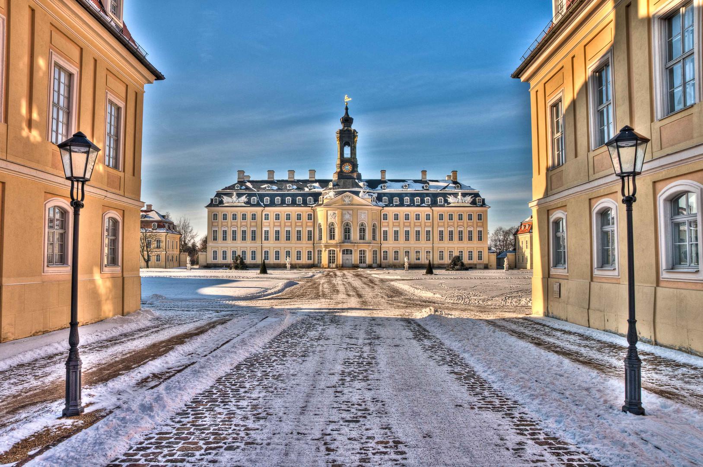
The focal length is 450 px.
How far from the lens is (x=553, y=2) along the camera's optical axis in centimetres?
1456

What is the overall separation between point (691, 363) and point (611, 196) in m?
4.32

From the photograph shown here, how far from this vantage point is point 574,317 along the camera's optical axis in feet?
38.8

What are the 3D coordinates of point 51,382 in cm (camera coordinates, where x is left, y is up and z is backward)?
(404, -200, -605)

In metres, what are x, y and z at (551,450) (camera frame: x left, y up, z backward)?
(-1.75, -1.89, -3.92)

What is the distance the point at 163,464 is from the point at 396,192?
6488 centimetres

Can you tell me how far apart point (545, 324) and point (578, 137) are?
499 cm

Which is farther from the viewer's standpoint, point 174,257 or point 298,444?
point 174,257

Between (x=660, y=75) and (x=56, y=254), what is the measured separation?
13.2 metres

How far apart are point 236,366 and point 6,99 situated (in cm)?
681

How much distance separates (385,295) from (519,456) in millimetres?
16293

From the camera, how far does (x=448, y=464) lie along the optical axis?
11.9ft

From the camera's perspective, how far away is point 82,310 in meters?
10.7

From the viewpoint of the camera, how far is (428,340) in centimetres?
912

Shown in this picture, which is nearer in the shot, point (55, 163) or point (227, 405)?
point (227, 405)

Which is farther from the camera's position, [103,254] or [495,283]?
[495,283]

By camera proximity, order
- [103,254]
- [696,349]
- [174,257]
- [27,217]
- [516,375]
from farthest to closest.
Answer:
[174,257]
[103,254]
[27,217]
[696,349]
[516,375]

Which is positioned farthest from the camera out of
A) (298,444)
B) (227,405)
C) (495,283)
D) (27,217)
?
(495,283)

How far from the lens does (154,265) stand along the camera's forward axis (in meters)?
66.9

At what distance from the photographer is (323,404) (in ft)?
16.9

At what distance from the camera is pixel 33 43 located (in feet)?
30.1

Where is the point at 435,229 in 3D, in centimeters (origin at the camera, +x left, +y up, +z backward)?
(-1238, 54, -6631)

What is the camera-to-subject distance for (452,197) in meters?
66.8
